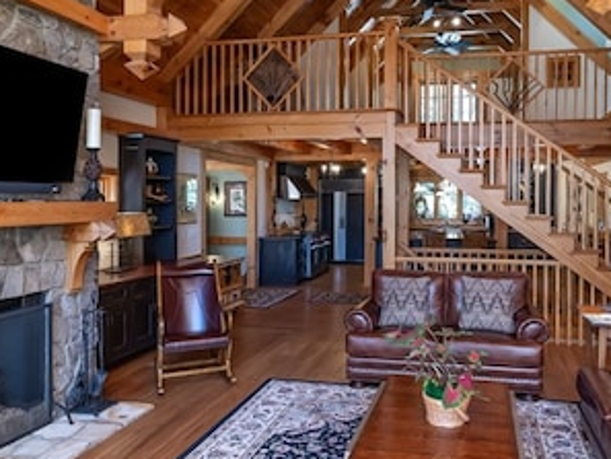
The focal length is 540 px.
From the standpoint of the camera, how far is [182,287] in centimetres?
479

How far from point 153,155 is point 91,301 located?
2.73 meters

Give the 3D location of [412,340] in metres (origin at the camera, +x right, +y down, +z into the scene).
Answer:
(0.64, 0.63, 3.15)

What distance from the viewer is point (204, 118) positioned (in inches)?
278

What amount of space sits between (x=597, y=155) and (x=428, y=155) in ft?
17.8

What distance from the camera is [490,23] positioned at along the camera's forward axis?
1122 centimetres

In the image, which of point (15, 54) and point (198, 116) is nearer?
point (15, 54)

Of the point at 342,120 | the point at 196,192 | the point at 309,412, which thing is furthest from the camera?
the point at 196,192

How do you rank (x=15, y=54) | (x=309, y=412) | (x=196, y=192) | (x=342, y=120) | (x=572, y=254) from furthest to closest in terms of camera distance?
(x=196, y=192)
(x=342, y=120)
(x=572, y=254)
(x=309, y=412)
(x=15, y=54)

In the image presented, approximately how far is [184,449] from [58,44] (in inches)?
107

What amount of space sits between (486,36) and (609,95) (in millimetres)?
5361

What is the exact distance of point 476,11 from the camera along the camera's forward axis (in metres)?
9.83

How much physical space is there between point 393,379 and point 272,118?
14.0 ft

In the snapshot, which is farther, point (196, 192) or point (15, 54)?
point (196, 192)

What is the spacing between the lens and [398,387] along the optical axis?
10.5 feet

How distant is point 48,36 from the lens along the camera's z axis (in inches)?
145

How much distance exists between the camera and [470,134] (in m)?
6.26

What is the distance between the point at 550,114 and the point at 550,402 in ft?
17.5

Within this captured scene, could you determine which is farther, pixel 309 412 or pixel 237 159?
pixel 237 159

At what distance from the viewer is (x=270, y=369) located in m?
4.98

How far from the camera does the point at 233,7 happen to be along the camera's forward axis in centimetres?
635

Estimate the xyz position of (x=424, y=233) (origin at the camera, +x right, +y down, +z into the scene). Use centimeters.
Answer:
(252, 5, 1105)

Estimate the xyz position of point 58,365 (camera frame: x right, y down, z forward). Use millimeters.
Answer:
(-1639, 899, 4012)
